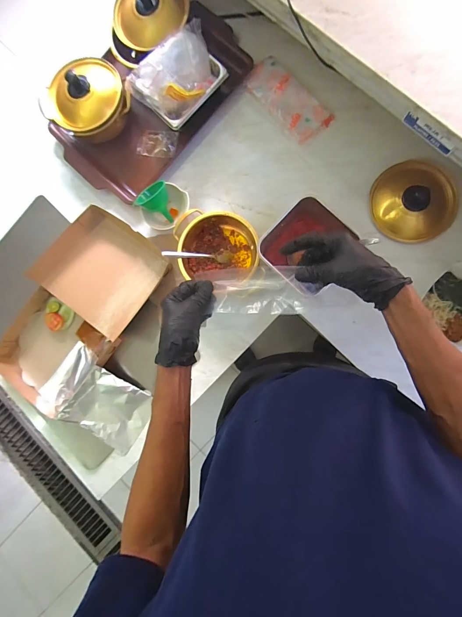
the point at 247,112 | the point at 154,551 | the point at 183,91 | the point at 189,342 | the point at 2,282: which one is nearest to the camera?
the point at 154,551

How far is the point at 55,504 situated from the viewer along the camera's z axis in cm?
156.5

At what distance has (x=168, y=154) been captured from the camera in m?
0.730

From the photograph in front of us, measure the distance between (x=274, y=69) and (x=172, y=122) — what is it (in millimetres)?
273

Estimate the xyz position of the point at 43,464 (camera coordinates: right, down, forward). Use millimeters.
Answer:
(-1006, 834, 1590)

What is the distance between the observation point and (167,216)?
702mm

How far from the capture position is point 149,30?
67.6cm

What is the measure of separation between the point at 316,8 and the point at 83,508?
2.084 meters

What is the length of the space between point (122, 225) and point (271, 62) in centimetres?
51.7

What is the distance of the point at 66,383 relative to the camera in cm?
72.1

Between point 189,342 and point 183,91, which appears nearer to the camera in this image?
point 189,342

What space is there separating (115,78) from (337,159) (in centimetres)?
54.1

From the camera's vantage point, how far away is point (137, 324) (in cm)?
73.2

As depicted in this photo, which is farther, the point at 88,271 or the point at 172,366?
the point at 88,271

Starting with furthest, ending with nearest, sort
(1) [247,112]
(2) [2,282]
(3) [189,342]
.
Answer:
1. (2) [2,282]
2. (1) [247,112]
3. (3) [189,342]

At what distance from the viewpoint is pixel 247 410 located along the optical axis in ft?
1.262

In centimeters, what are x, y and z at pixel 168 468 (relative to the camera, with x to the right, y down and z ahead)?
(-8.0, 20.4, 37.7)

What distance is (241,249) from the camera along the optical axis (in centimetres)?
69.2

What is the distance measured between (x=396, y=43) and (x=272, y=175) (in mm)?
294

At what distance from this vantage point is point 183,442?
404 millimetres

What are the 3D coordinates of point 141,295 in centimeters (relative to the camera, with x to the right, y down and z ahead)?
(-21.3, -3.1, 70.8)

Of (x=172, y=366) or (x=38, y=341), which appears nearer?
(x=172, y=366)

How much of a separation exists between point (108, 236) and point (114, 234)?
0.59 inches
